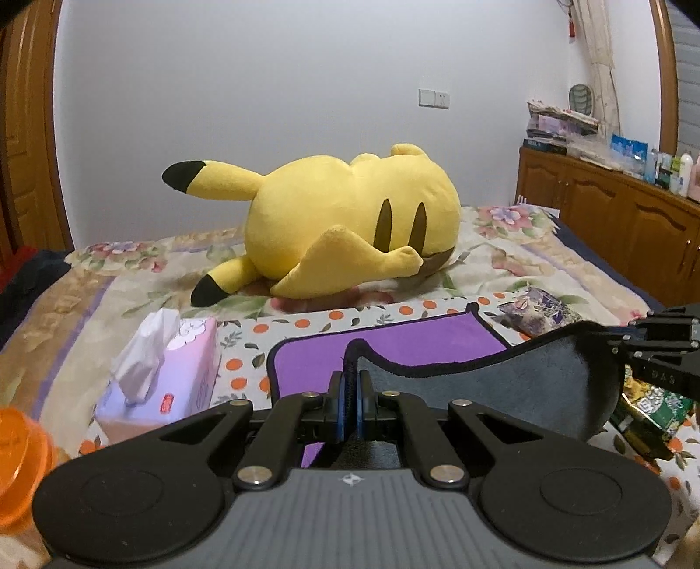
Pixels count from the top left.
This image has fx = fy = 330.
camera-to-spot at pixel (152, 262) distance	0.6 m.
camera-to-spot at pixel (498, 95) distance	1.4 m.
the spot at pixel (77, 314) z distance from camera	0.4 m.
the spot at pixel (149, 94) vs the spot at pixel (479, 61) farther	The spot at pixel (479, 61).
